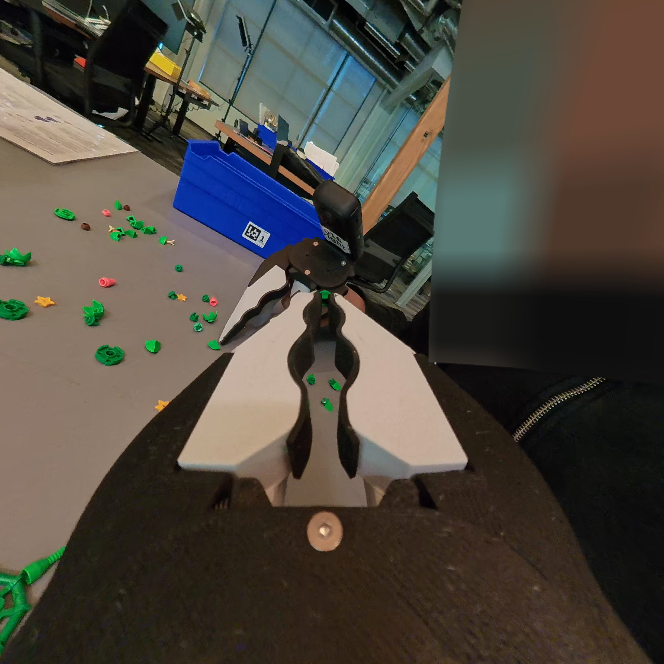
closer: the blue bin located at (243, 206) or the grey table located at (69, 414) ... grey table
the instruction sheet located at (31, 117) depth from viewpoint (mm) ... 426
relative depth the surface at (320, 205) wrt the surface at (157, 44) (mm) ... -1477
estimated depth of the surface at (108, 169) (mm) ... 446
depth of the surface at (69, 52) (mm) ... 1774
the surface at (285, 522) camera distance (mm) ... 52
